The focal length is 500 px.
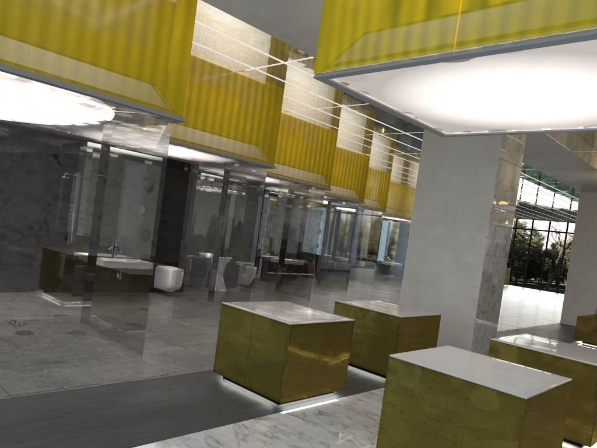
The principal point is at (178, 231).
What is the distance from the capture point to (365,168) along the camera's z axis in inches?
834

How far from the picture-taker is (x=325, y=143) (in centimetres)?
1665

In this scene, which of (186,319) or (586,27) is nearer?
(586,27)

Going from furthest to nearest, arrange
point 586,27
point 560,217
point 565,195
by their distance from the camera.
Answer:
point 560,217
point 565,195
point 586,27

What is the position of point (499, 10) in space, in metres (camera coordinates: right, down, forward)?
(2.78, -1.91, 4.29)

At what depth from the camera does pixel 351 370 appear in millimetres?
8900

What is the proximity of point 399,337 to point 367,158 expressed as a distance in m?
14.4

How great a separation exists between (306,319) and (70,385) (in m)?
3.30

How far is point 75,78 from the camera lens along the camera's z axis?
678cm

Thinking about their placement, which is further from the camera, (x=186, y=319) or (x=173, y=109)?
(x=186, y=319)

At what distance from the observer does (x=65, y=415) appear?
5507 millimetres

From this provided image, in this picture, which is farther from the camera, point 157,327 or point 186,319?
point 186,319

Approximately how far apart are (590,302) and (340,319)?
18.7 m

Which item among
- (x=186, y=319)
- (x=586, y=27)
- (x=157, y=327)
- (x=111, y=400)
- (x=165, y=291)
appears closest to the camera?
(x=586, y=27)

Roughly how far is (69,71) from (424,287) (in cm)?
890

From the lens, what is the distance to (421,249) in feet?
36.8

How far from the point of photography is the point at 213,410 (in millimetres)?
6214

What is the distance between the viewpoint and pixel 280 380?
21.3 feet

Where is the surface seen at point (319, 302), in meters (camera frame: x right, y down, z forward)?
(4.88, 2.44, 17.10)

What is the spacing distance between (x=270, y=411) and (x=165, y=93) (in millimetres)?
4864

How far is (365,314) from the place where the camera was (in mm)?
8850

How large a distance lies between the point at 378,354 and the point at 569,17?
607 cm

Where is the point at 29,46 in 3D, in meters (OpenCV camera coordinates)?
(-1.88, -2.36, 6.34)
